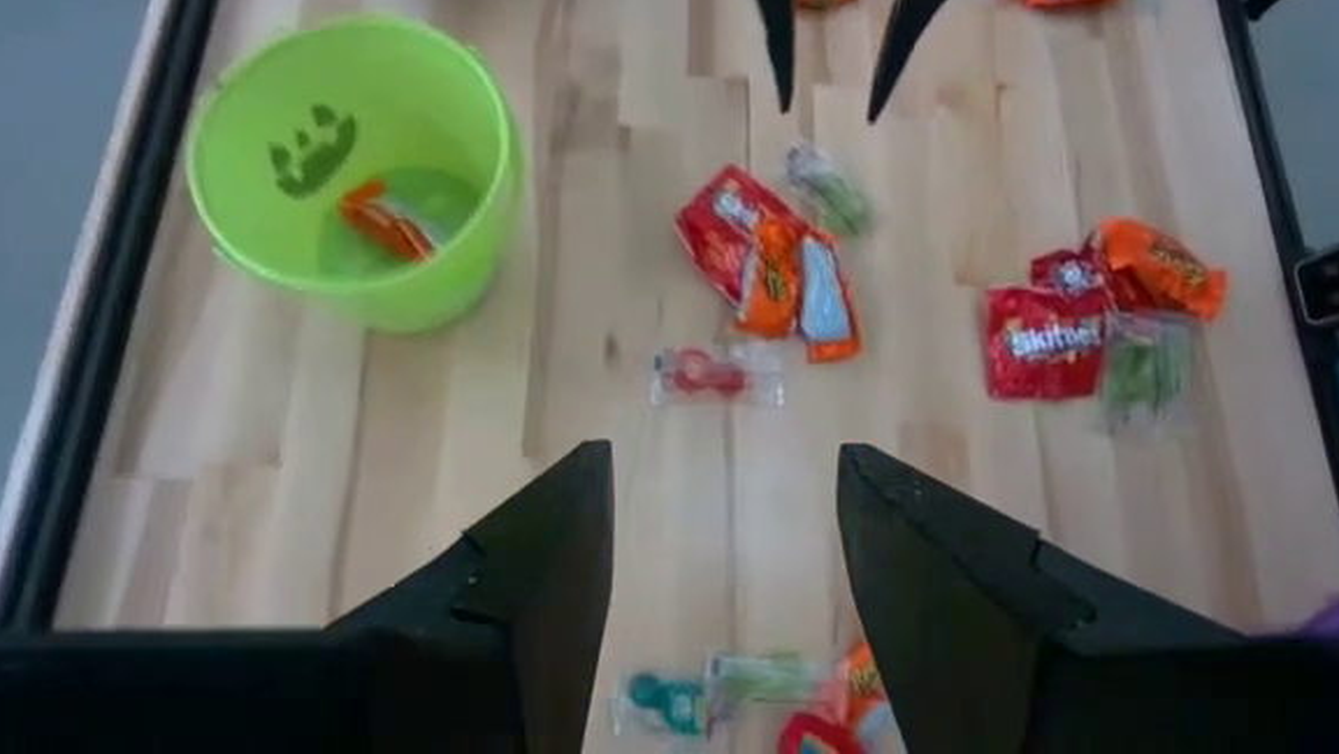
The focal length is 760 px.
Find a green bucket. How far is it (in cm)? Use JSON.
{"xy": [363, 100], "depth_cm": 41.7}
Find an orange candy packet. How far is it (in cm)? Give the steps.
Position in the image: (1182, 281)
Edge pixels: (1100, 230), (1221, 305)
Apparent size = √((1221 − 1100)² + (305 − 230)²) = 142 px
Real size ≈ 8.6 cm
Distance from the camera = focal length × real size / apparent size = 760 × 8.6 / 142 = 46.0 cm
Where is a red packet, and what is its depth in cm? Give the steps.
Position in the image: (1043, 325)
Edge pixels: (984, 342), (1102, 346)
Apparent size = √((1102 − 984)² + (346 − 342)²) = 118 px
Real size ≈ 7.2 cm
Distance from the camera = focal length × real size / apparent size = 760 × 7.2 / 118 = 46.4 cm
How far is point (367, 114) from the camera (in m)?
0.426
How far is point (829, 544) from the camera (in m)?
0.424
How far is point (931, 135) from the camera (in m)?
0.512
